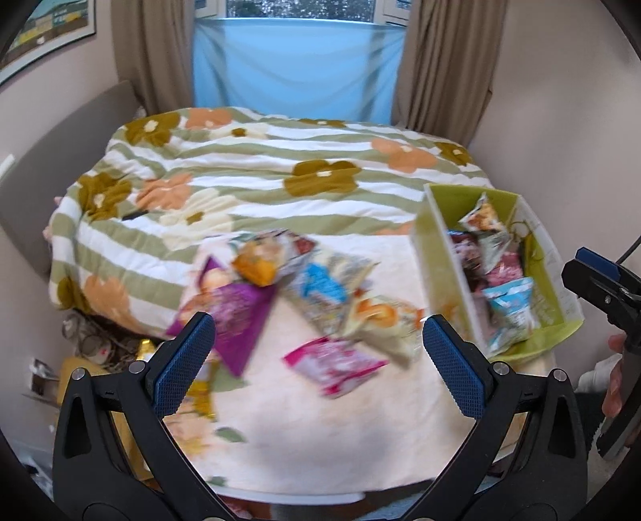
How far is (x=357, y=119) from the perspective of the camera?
1.457 metres

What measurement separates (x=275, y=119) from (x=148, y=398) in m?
1.336

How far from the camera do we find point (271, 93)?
1308 millimetres

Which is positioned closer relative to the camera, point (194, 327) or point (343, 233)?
point (194, 327)

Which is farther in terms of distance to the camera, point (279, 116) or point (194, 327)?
point (279, 116)

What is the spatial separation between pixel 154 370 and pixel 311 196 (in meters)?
0.771

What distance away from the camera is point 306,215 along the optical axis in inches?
29.27

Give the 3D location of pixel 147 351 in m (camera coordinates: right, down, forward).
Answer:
(-0.225, 0.137, 0.240)

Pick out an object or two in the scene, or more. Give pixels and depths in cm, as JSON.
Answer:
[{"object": "purple flat packet", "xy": [234, 316], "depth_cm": 28.6}, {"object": "white-and-blue packet", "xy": [325, 285], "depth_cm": 32.8}, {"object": "lime-green box", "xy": [435, 256], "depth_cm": 35.5}, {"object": "pink packet", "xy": [334, 366], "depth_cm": 27.8}, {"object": "orange crinkled packet", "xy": [256, 266], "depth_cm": 33.7}, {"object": "bed", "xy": [312, 448], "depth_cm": 23.7}]

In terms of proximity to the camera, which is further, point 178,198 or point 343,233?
point 178,198

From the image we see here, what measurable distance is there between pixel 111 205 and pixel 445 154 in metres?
1.523

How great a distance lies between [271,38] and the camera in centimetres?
103.4

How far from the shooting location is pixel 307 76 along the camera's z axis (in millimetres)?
1235

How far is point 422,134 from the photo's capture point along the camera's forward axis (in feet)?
4.117

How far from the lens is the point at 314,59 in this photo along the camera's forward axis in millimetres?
1153

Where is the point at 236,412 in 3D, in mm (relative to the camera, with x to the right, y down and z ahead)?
(-112, 223, 262)

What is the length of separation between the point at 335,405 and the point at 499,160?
1.391 meters

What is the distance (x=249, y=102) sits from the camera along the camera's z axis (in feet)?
4.409
